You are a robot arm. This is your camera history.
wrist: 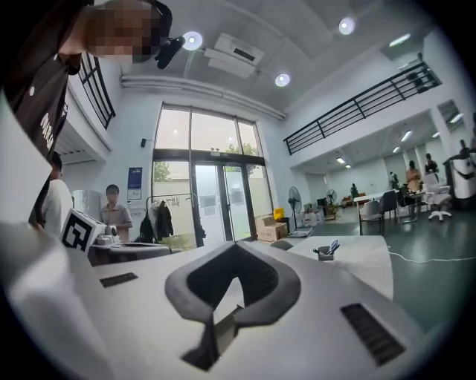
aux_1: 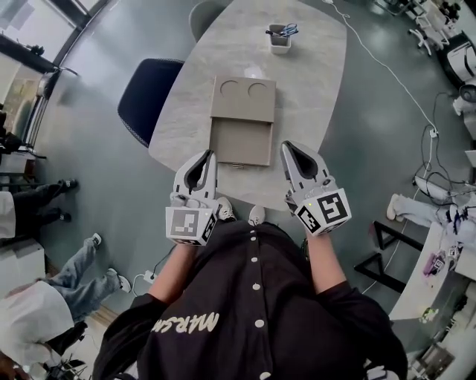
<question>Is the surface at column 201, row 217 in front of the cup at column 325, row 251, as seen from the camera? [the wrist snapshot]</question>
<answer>No</answer>
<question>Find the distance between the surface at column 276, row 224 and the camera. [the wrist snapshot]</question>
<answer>Approximately 2.8 m</answer>
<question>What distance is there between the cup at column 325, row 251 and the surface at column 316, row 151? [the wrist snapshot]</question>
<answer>Approximately 3.9 m</answer>
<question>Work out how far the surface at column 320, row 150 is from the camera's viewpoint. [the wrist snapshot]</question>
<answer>Approximately 3.2 m</answer>
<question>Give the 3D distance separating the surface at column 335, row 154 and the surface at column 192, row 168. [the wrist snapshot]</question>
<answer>Approximately 4.9 m</answer>
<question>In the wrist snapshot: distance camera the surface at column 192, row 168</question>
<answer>Approximately 2.7 m</answer>
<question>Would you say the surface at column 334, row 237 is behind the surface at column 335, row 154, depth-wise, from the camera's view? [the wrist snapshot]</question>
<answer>No</answer>
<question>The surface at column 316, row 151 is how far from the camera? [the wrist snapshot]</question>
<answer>Approximately 3.3 m</answer>
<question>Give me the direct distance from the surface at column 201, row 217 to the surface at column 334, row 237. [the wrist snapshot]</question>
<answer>Approximately 2.6 m</answer>
